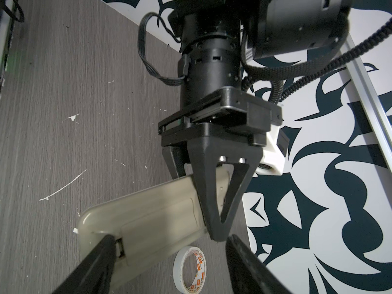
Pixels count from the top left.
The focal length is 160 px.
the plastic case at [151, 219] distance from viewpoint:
0.107 m
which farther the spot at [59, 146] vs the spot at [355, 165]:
the spot at [355, 165]
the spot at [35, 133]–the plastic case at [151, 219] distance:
0.276 m
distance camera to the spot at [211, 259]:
0.479 m
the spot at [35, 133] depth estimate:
0.236 m
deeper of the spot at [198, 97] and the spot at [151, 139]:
the spot at [151, 139]
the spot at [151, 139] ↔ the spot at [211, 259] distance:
0.364 m
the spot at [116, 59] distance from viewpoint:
0.394 m
